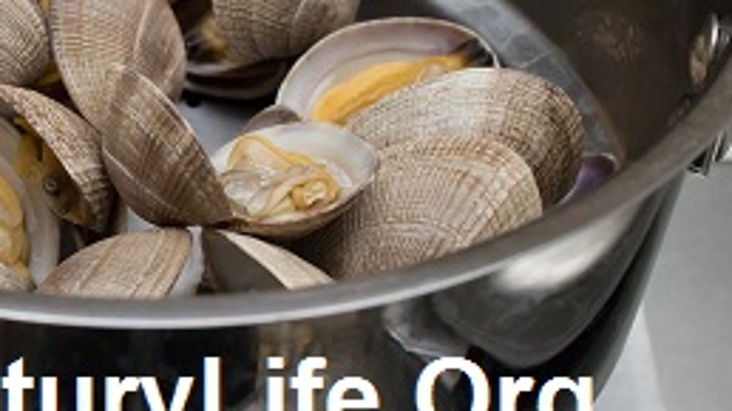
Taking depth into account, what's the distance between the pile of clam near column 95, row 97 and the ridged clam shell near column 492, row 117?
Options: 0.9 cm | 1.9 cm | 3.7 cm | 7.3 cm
7.3 cm

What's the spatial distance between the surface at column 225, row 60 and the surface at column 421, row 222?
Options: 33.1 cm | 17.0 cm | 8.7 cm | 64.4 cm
8.7 cm

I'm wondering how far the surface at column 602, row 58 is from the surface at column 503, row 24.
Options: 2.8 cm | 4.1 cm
2.8 cm

